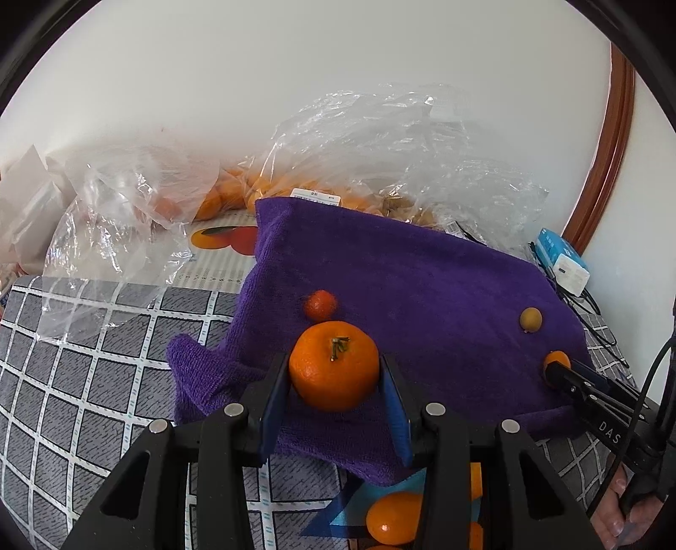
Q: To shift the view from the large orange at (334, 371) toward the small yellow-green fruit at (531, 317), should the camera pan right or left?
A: right
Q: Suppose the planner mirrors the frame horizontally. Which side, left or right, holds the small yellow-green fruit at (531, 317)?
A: left
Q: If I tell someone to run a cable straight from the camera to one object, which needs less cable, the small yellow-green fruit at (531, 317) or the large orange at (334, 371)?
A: the large orange
